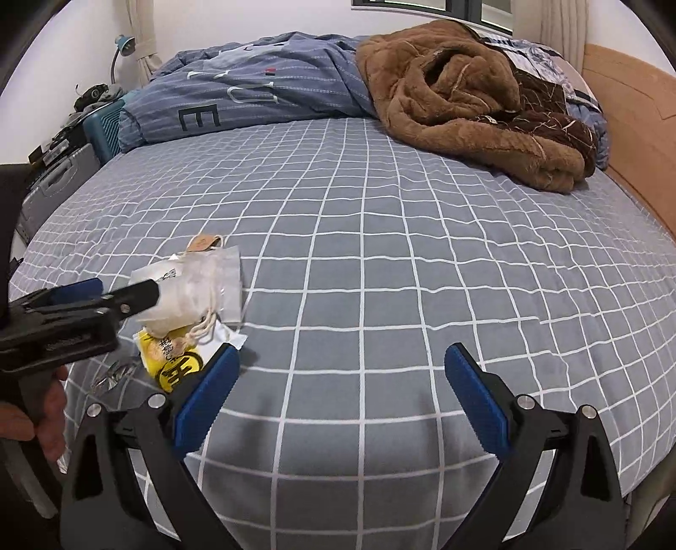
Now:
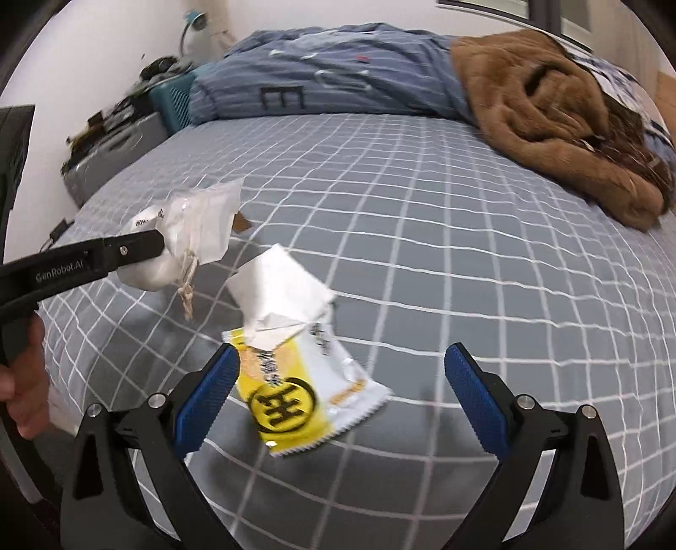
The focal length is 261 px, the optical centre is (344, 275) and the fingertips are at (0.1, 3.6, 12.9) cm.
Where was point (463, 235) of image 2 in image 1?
[333, 222]
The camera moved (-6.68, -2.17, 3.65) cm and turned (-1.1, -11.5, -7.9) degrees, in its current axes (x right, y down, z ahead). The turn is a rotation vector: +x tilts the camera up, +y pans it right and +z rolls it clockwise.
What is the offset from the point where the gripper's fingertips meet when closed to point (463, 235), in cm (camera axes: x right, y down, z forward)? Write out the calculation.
Same point in image 1: (333, 222)
Lens distortion: too large to triangulate
Estimated depth ~ 24.8 cm
Right of the camera ~ 12.4 cm
Down from the camera ~ -4.1 cm
Offset = (right, down, depth) - fingertips = (12.4, -4.1, 24.8) - (0.1, 3.6, 12.9) = (12.3, -7.7, 11.9) cm
Between the fingers? no
